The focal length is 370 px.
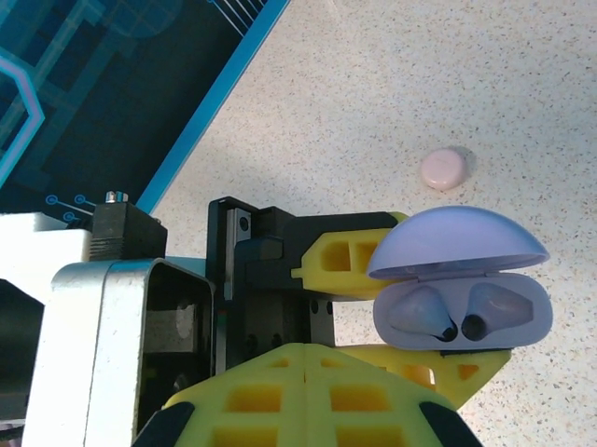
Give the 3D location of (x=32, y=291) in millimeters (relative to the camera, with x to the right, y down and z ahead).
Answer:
(-73, 18, 98)

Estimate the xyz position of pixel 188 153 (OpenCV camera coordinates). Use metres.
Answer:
(-0.206, -0.138, 0.678)

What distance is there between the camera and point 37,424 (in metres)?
0.08

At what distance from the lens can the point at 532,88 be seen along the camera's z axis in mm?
407

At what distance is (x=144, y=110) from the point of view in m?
0.66

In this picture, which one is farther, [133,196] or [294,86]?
[133,196]

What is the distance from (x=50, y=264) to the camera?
0.301ft

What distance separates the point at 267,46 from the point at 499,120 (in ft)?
1.42

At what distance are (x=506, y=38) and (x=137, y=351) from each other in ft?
1.75

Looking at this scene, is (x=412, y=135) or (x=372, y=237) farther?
(x=412, y=135)

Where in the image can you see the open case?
(462, 317)

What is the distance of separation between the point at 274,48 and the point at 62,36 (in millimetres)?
329

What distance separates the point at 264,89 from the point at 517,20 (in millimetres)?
376

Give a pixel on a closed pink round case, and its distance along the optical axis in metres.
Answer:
[446,168], 0.407 metres

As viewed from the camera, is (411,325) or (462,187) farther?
(462,187)

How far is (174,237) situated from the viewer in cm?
62.0

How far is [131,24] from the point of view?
582 mm

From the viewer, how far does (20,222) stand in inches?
3.74

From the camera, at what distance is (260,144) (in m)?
0.59
